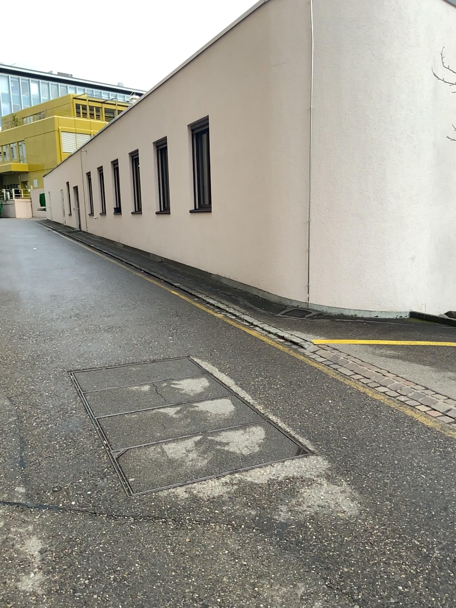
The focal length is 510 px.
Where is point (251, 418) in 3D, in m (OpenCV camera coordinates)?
(0.18, 0.89, 3.75)

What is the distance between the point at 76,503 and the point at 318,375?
8.72 ft

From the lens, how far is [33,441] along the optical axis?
330 centimetres

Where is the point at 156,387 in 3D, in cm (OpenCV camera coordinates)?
(-60, 77, 432)

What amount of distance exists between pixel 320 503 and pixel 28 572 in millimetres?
1435

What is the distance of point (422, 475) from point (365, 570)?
0.93 m

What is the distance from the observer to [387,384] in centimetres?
443

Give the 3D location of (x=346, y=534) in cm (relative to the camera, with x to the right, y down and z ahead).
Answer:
(57, 113, 242)

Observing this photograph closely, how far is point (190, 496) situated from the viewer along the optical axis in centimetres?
272

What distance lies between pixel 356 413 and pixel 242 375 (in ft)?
3.96

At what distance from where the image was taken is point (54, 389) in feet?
13.9

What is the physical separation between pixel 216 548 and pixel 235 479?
2.00 ft

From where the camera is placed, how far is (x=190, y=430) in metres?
3.53

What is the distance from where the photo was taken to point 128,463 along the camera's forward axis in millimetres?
3062

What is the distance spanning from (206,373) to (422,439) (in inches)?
79.8

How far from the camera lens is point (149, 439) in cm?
338

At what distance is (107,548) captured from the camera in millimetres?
2299

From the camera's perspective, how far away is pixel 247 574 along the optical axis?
2.15 m
